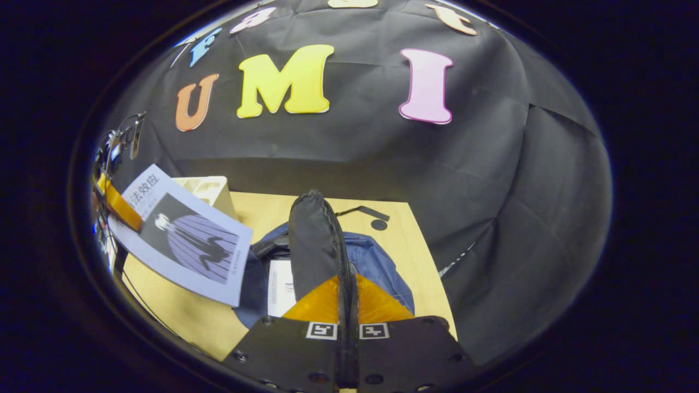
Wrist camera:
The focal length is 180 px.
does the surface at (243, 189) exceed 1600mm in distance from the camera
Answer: Nope.
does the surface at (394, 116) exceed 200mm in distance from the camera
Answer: Yep.
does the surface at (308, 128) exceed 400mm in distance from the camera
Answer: Yep.
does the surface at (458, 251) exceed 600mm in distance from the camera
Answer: Yep.
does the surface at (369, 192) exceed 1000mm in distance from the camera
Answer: Nope.
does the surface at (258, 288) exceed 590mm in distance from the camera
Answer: Nope.
